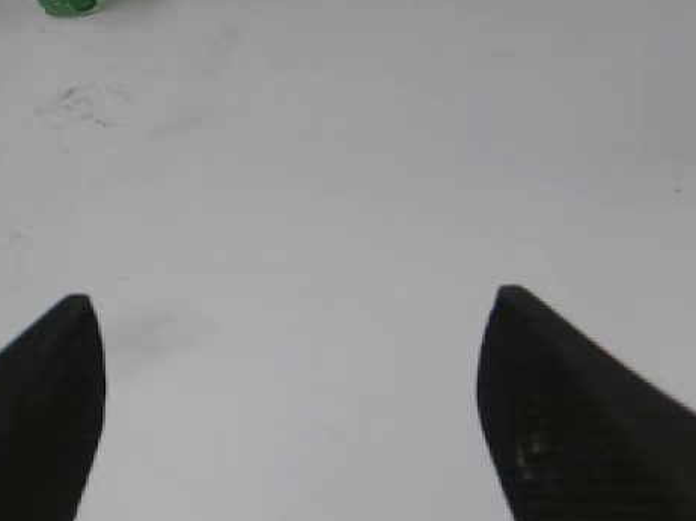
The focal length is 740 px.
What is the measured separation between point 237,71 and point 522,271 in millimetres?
227

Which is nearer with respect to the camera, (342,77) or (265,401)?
(265,401)

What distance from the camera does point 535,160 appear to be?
42.5 centimetres

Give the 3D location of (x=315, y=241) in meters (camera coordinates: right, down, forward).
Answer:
(-0.018, -0.010, 0.401)

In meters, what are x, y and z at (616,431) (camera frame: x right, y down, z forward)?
(0.029, 0.018, 0.084)

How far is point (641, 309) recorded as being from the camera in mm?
373

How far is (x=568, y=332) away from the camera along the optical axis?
0.352 feet

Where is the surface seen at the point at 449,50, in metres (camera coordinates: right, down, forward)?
(0.066, -0.137, 0.477)

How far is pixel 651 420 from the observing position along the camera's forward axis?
0.09 meters

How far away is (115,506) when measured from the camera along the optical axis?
1.090 feet

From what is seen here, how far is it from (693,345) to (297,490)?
195 millimetres

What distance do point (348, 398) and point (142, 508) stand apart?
0.10m

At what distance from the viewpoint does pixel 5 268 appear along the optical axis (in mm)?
401

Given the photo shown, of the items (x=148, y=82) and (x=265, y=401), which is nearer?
(x=265, y=401)

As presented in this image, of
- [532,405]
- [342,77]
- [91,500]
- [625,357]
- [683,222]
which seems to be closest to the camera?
[532,405]

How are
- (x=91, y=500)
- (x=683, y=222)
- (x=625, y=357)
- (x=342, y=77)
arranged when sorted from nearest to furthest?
(x=91, y=500)
(x=625, y=357)
(x=683, y=222)
(x=342, y=77)

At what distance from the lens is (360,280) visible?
1.270 ft

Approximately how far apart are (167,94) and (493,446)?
0.40 metres

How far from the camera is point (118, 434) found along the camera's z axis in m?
0.35

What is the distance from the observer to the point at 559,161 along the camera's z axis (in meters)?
0.42

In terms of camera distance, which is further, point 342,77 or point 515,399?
point 342,77

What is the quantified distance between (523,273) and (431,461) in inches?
4.28

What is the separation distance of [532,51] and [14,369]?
1.438ft
